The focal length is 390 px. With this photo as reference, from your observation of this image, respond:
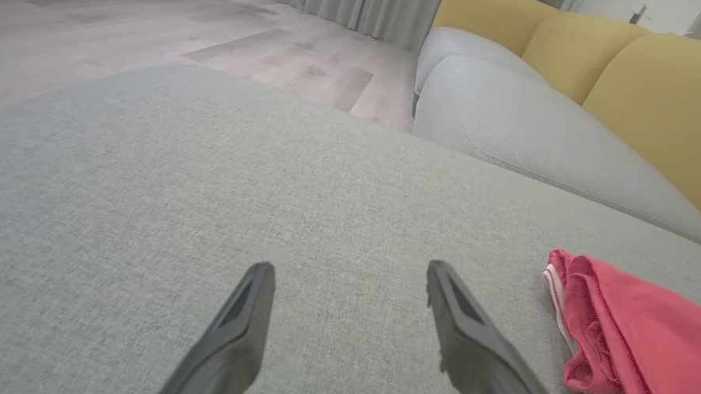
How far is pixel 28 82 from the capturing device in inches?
42.87

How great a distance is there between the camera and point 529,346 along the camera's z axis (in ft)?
0.72

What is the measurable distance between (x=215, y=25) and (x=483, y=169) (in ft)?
7.25

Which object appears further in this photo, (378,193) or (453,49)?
(453,49)

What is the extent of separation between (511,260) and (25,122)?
378 millimetres

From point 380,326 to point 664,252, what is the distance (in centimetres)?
36.2

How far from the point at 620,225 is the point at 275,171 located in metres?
0.38

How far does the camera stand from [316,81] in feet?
6.29

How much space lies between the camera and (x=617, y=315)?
0.694 feet

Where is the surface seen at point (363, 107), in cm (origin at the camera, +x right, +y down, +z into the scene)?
(5.6, -40.5, 181.2)

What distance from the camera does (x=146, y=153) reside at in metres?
0.28

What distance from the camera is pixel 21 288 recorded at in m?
0.17

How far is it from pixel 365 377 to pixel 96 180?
20.4 cm

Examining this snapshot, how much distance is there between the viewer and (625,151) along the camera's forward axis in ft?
3.06

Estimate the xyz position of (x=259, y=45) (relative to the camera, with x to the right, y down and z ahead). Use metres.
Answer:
(-0.493, -0.814, 2.166)

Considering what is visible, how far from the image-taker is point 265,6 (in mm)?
3286

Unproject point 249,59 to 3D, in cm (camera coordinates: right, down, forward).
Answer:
(-48.0, -64.6, 188.9)

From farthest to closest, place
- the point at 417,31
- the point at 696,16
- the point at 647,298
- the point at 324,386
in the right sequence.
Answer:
1. the point at 417,31
2. the point at 696,16
3. the point at 647,298
4. the point at 324,386

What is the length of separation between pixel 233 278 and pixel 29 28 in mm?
1765

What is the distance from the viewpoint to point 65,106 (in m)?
0.32

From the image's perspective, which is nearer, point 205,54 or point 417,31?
point 205,54

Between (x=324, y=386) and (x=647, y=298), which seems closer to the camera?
(x=324, y=386)

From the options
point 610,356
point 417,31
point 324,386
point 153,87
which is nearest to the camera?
point 324,386
